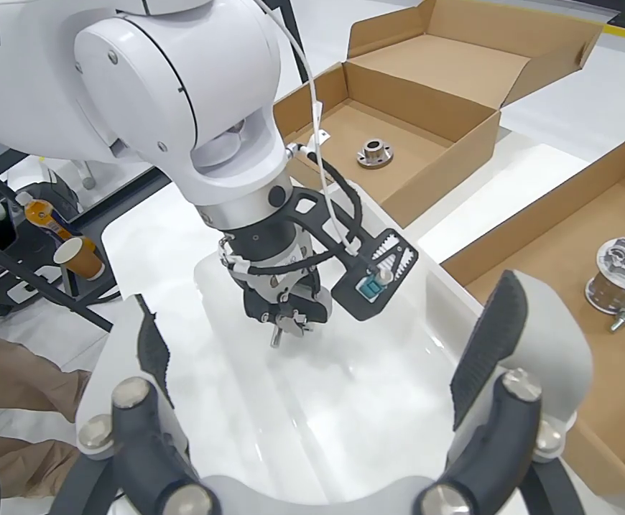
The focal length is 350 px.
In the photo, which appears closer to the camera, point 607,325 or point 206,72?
point 206,72

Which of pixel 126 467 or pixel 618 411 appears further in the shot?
pixel 618 411

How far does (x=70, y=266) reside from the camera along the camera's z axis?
93.1 cm

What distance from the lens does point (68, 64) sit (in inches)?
7.22

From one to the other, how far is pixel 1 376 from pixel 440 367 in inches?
43.50

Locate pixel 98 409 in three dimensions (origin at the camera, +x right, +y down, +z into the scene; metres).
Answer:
(-0.049, 0.035, 0.080)

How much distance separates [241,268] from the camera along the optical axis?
0.933 ft

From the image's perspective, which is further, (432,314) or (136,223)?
(136,223)

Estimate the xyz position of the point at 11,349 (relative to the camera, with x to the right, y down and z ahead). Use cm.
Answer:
(-80.2, 24.7, 93.2)

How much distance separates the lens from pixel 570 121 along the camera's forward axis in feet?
4.101

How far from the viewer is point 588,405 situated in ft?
0.888

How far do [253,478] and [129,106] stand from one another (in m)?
0.310

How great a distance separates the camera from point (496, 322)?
8.8 centimetres

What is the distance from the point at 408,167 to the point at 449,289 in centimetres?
25.5

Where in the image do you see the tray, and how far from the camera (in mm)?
(437, 282), 291 mm

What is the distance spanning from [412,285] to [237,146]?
0.239 metres

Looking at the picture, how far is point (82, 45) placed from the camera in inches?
6.73

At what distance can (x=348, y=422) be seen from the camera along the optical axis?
31.9 centimetres
